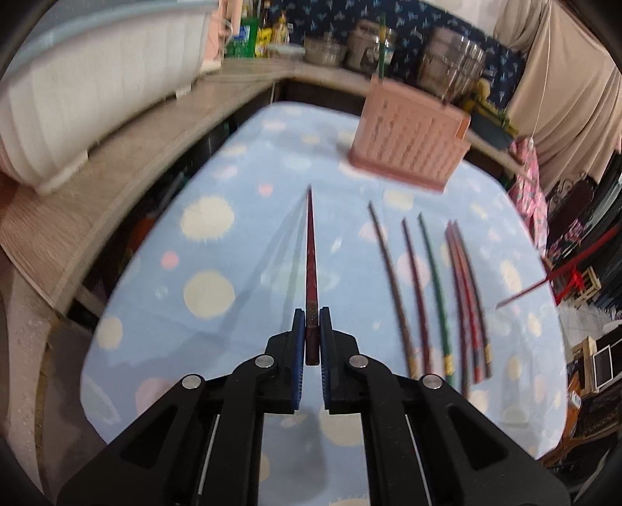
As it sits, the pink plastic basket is 14.1 cm tall.
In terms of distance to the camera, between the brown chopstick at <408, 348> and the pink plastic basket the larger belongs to the pink plastic basket.
